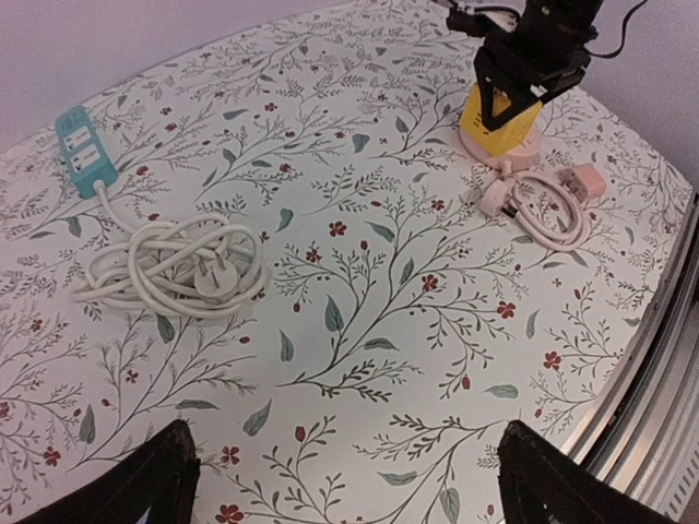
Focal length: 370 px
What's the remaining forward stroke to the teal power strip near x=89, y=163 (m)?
~0.281 meters.
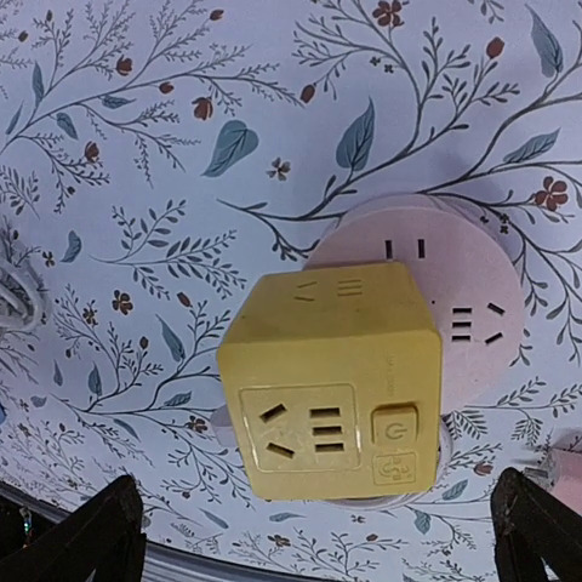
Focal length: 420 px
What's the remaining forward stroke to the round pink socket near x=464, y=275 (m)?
~0.081 meters.
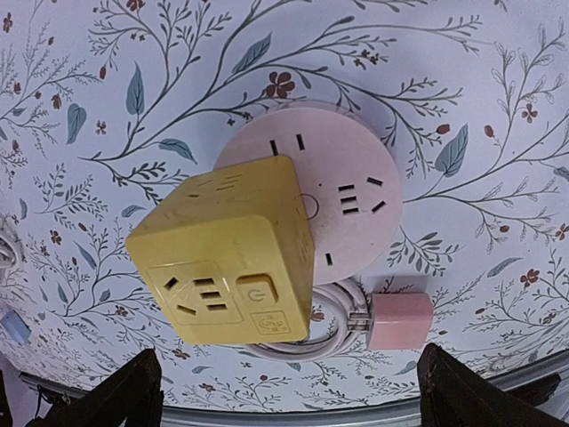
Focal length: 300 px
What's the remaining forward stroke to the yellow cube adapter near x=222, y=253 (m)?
~0.020 meters.
